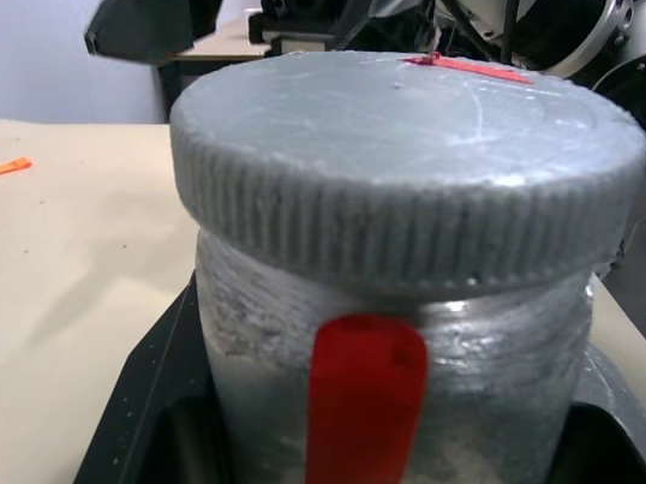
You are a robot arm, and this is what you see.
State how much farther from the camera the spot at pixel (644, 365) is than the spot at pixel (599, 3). 5.7 centimeters
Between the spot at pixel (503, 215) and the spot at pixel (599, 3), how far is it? 25.2 centimeters
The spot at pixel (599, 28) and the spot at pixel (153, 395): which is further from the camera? The spot at pixel (599, 28)
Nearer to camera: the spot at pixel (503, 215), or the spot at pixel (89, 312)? The spot at pixel (503, 215)
